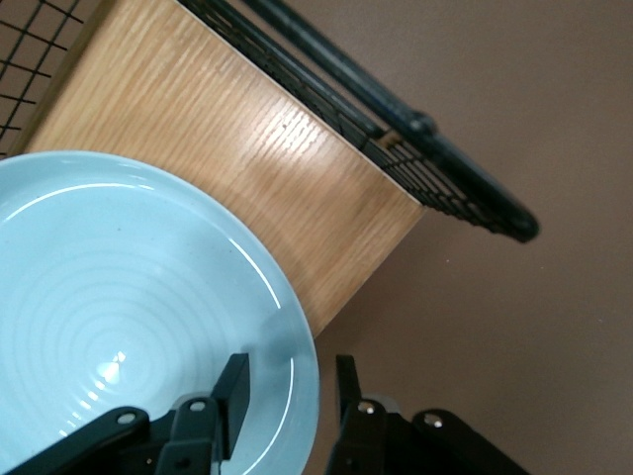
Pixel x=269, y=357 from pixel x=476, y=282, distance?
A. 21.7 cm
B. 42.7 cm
A.
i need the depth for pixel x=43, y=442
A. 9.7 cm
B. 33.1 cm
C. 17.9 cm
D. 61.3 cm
C.
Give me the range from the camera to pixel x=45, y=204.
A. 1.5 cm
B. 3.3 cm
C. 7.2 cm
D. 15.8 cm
D.
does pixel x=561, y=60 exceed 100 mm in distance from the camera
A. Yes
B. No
A.
